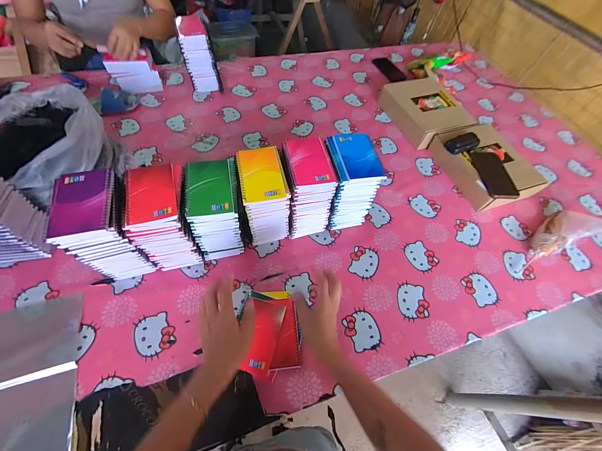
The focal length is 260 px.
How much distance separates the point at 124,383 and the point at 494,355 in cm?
181.2

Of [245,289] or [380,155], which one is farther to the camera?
[380,155]

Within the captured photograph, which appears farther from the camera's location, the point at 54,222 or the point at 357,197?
the point at 357,197

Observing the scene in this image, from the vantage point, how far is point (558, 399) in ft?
3.053

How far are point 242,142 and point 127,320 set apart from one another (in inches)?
23.22

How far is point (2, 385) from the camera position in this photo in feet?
1.565

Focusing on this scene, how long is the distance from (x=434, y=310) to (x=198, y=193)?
1.905 ft

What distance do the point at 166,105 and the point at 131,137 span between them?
0.620 feet

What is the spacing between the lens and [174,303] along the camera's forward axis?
576 millimetres

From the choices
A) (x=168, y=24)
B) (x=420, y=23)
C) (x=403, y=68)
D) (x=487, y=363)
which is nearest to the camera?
(x=168, y=24)

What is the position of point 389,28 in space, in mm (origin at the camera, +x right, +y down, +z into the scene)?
(598, -1333, 1774)

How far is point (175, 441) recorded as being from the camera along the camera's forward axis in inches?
13.64

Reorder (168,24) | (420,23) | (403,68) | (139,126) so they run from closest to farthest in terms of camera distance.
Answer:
(139,126), (168,24), (403,68), (420,23)

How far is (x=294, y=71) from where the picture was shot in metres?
1.118

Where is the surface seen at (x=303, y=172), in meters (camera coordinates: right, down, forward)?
(0.006, -0.107, 0.534)

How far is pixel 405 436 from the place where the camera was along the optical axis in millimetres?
378

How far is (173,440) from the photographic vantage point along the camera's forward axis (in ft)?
1.136

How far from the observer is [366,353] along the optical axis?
55.8cm

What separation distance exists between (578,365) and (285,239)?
1.653m

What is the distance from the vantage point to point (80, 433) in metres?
0.455

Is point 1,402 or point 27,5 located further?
point 27,5

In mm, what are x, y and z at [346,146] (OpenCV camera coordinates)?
(100, -175, 577)

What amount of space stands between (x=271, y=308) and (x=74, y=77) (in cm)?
115.6
